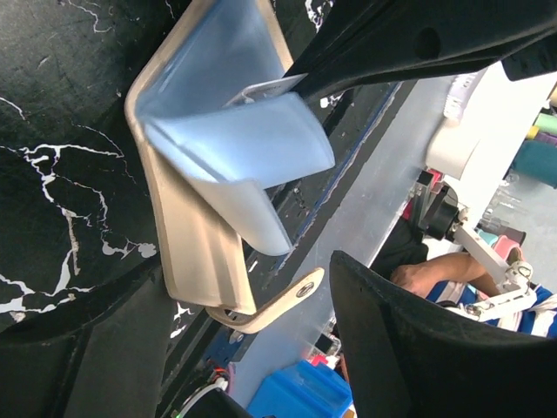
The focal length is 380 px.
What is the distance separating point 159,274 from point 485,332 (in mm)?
93

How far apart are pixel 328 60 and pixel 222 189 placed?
59 millimetres

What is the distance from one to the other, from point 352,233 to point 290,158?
1.428ft

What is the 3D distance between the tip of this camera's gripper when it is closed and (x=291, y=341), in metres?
0.460

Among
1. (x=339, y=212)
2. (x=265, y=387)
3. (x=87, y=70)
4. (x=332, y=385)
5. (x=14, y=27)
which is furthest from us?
(x=332, y=385)

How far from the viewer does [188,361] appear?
31.2 centimetres

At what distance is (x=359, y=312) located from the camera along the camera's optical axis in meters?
0.108

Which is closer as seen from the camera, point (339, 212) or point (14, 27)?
point (14, 27)

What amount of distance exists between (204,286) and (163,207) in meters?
0.034

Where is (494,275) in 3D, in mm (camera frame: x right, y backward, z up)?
(569, -1014, -176)

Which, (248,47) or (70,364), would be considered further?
(248,47)

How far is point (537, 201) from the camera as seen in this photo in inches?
92.77

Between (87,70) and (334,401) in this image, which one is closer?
(87,70)

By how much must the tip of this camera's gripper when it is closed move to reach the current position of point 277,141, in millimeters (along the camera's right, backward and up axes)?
(10, 0, 46)

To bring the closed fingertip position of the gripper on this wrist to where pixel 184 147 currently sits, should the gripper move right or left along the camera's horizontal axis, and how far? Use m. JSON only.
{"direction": "left", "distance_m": 0.024}

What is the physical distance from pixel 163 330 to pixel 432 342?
8.8 centimetres

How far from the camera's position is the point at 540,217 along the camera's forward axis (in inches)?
91.48

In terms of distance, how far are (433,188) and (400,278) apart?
266 millimetres

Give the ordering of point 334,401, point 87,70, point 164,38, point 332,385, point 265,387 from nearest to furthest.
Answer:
1. point 87,70
2. point 164,38
3. point 265,387
4. point 334,401
5. point 332,385

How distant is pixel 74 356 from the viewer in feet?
0.208

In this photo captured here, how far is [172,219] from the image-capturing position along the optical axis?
136 millimetres

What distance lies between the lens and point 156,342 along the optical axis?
114 millimetres

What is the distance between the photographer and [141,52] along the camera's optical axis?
0.144 m

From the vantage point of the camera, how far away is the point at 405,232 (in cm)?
107.7

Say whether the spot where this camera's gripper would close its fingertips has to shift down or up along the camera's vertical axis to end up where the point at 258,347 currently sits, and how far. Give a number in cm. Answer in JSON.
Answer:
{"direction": "down", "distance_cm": 14.6}

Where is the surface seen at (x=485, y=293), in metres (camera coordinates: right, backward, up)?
(0.553, -1.030, -0.226)

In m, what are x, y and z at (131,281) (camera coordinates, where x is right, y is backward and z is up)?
(-0.041, -0.104, -0.020)
